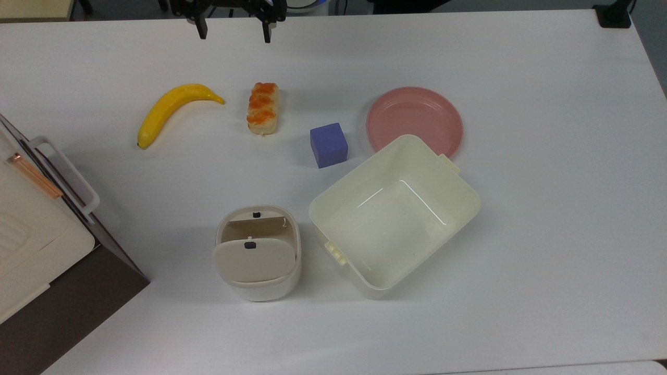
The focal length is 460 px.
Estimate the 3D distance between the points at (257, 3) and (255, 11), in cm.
1.3
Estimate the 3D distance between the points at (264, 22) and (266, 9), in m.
0.018
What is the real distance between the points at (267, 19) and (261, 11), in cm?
1.3
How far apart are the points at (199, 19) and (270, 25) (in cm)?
9.8
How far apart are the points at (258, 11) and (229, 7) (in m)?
0.039
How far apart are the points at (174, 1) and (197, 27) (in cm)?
5.1
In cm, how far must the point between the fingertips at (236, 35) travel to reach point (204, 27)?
4.6
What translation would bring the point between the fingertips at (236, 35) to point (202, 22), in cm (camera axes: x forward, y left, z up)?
-2.1, 4.3, 1.1
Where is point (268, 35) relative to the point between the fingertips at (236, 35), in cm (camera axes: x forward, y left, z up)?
-1.3, -4.9, -0.4
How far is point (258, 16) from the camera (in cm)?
62.1
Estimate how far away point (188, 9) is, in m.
0.624
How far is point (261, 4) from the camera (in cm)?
62.7
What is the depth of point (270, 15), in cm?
62.6
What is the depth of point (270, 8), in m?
0.627
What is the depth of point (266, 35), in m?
0.654
